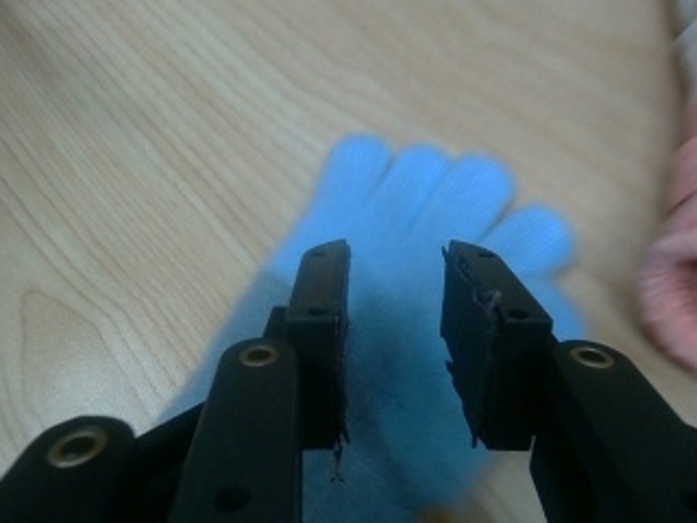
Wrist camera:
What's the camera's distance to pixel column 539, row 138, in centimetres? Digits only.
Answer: 15.9
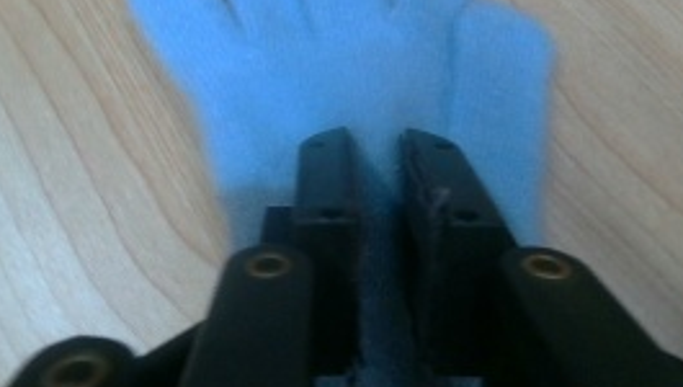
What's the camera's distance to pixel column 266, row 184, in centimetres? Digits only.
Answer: 9.9
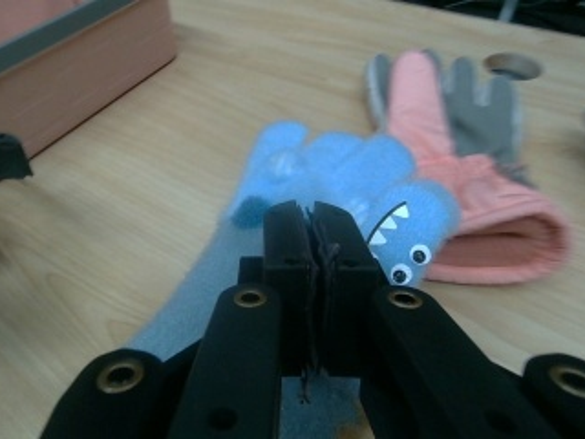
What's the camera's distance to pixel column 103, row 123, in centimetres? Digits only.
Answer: 34.1
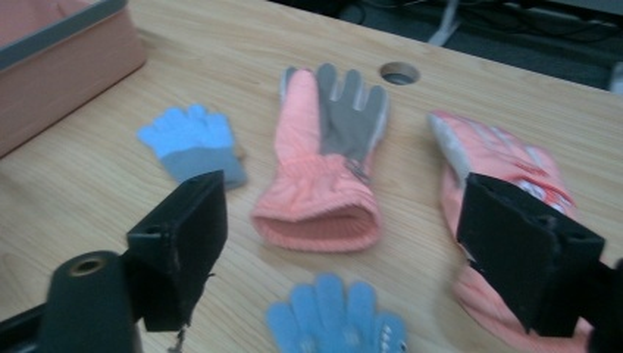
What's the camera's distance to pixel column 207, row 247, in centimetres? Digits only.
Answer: 8.4
